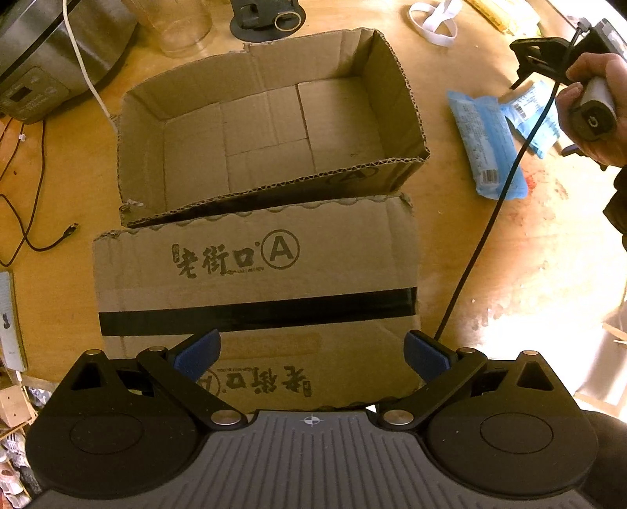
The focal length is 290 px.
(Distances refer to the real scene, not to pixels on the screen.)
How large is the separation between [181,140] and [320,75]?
0.152 metres

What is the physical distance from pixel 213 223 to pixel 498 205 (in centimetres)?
26.9

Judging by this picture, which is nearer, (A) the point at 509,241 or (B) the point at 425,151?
(B) the point at 425,151

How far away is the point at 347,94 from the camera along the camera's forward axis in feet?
0.817

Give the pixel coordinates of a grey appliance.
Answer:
[51,58]

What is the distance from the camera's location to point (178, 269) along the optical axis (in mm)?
171

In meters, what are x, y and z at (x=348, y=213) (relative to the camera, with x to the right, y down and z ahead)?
(0.023, -0.030, 0.168)

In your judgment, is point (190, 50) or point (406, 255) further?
point (190, 50)

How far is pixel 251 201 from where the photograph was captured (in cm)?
19.5

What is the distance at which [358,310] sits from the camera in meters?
0.169

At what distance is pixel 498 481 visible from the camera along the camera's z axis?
0.033 metres

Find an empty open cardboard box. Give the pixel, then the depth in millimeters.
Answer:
(270,129), 252 millimeters

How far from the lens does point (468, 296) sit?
0.254 meters

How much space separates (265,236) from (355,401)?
118 mm

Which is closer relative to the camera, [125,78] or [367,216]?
[367,216]

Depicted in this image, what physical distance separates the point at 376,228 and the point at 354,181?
50 millimetres

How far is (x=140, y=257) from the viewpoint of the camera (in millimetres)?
172

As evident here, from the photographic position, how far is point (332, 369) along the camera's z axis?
0.560ft

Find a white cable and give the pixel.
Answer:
[82,63]

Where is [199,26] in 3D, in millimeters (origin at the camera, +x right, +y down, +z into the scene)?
(-123, -265, 224)
